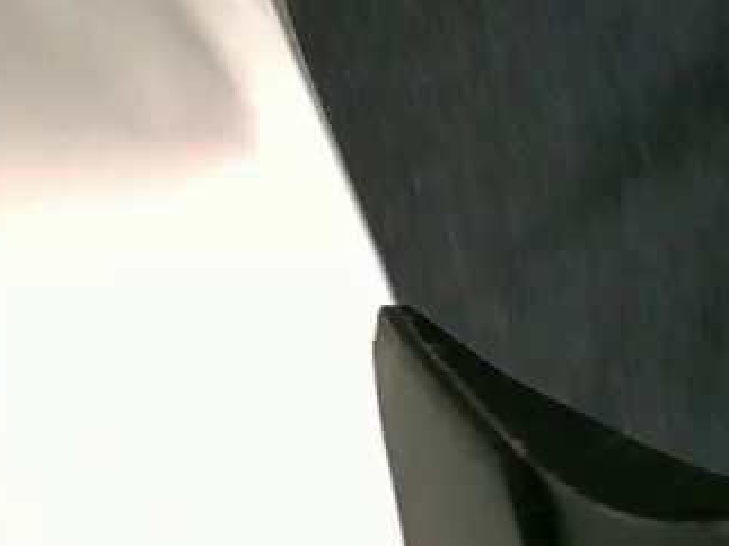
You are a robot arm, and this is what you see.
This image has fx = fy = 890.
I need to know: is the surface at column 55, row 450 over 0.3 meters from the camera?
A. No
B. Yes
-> A
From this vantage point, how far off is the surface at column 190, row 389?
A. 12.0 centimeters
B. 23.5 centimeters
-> B
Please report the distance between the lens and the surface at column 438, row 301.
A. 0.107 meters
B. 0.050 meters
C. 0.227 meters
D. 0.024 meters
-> C
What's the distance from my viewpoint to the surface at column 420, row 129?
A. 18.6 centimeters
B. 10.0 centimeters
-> A
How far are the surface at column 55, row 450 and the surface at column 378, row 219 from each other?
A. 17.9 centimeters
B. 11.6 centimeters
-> B
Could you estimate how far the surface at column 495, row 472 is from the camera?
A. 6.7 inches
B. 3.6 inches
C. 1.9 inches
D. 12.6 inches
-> B
